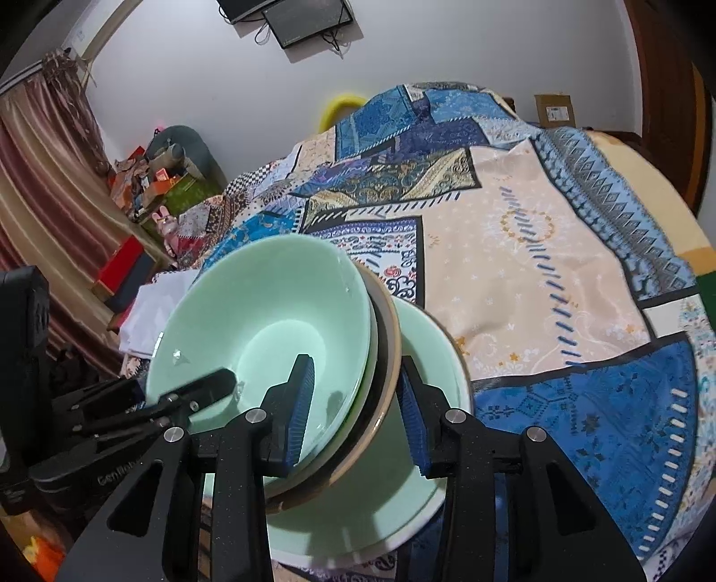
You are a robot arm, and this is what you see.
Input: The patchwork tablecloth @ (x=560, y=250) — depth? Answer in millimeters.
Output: Roughly 176mm.
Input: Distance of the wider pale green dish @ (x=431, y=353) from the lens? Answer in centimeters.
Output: Roughly 15.1cm.
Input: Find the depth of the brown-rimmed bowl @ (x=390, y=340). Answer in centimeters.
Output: Roughly 11.0cm.
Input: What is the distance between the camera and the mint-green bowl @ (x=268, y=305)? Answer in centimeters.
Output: Roughly 17.8cm.
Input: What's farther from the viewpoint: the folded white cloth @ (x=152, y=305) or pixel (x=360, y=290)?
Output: The folded white cloth @ (x=152, y=305).
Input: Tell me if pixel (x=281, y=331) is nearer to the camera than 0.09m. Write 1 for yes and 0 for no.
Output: 0
